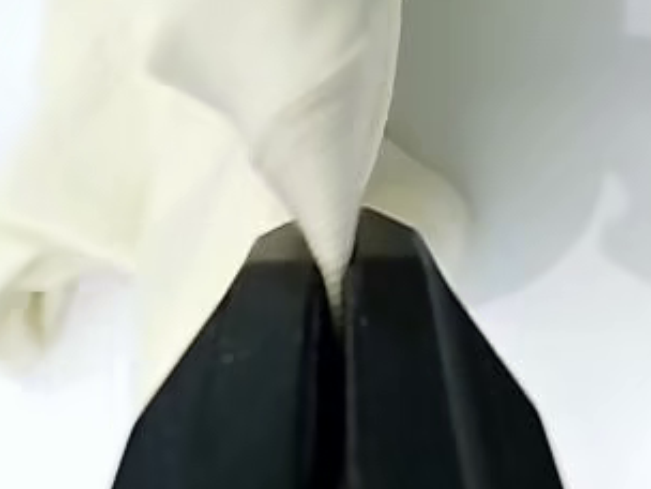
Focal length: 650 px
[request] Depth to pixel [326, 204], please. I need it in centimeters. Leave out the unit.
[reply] 7.4
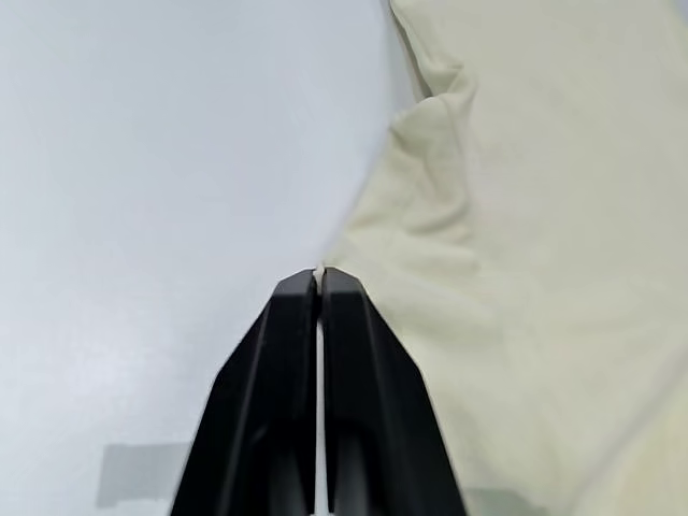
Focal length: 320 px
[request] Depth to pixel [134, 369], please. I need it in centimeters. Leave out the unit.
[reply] 10.2
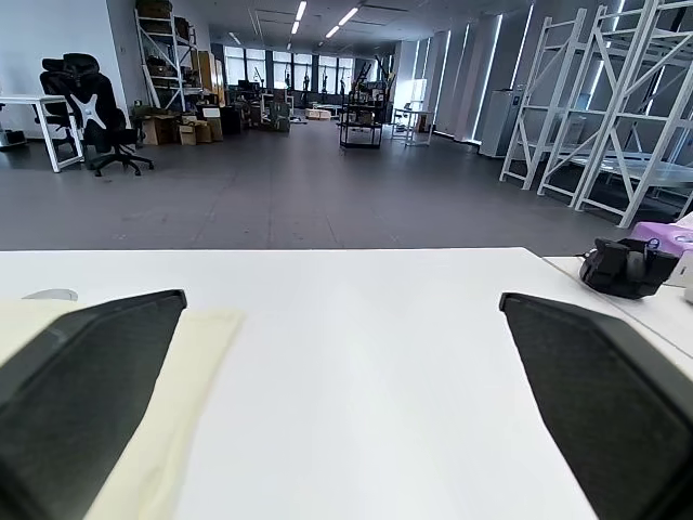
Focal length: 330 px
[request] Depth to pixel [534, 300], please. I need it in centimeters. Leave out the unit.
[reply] 8.4
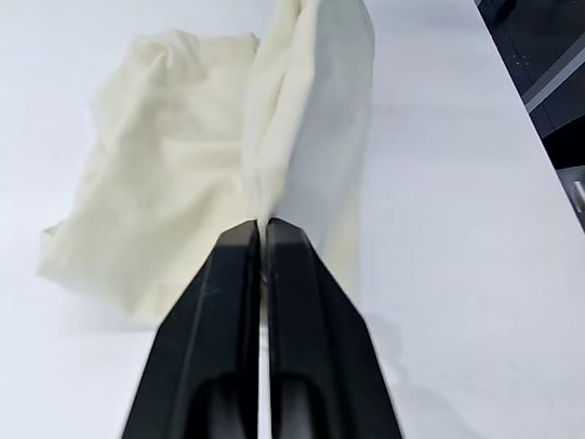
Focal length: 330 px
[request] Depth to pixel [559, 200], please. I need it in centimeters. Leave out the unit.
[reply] 24.7
